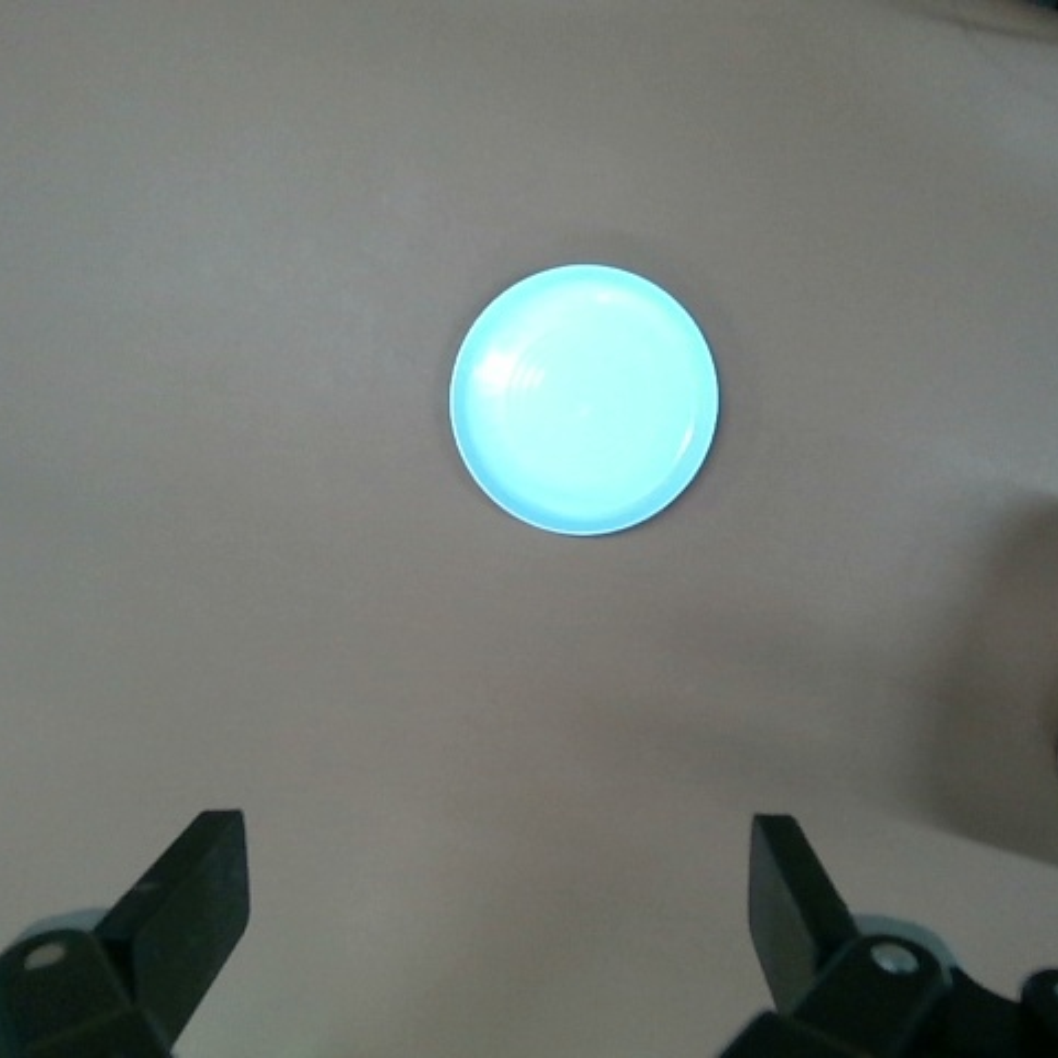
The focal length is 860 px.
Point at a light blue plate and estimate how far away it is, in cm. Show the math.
Position in the image: (587, 397)
Edge pixels: (564, 534), (603, 266)
Span in the image = √((603 − 564)² + (534 − 266)²) = 271 px
Actual span ≈ 18.7 cm
Distance from the camera = focal length × actual span ÷ span in the image = 860 × 18.7 ÷ 271 = 59.3 cm
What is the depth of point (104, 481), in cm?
63.1
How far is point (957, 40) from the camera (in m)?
0.576
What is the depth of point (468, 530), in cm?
62.3
